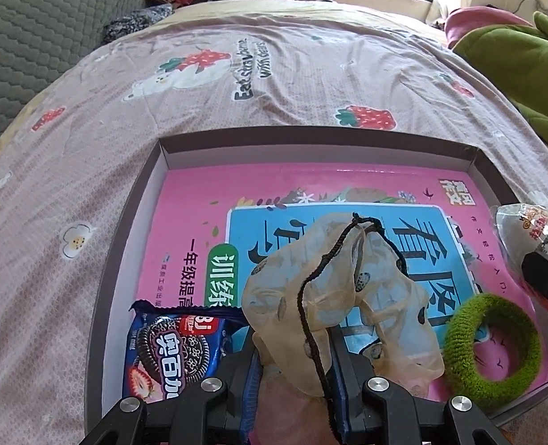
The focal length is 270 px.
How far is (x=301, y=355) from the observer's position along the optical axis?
0.279 feet

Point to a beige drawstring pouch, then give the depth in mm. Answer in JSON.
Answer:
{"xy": [337, 290], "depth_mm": 101}

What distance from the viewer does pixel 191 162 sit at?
0.731ft

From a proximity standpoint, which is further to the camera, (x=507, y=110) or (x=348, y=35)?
(x=348, y=35)

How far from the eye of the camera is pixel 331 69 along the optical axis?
360 mm

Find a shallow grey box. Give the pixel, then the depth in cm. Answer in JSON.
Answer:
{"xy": [132, 241], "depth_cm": 16.3}

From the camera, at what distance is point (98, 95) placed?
13.37 inches

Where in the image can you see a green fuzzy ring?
(492,352)

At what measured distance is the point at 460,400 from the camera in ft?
0.176

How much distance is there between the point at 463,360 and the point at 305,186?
0.161 meters

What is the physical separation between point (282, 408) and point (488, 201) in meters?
0.247

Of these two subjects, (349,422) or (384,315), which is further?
(384,315)

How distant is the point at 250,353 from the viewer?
0.091 meters

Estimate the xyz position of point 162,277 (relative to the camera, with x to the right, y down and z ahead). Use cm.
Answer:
(-7.1, 3.3, 16.2)

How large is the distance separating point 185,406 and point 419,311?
0.100 metres

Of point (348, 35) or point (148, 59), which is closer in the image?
point (148, 59)

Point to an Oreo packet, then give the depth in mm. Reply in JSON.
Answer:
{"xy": [167, 352], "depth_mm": 109}

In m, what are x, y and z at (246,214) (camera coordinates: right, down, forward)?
(-0.019, -0.005, 0.192)

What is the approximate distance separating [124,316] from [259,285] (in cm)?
9.5

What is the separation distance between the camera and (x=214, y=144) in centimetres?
21.8

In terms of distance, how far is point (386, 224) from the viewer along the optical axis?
0.606ft
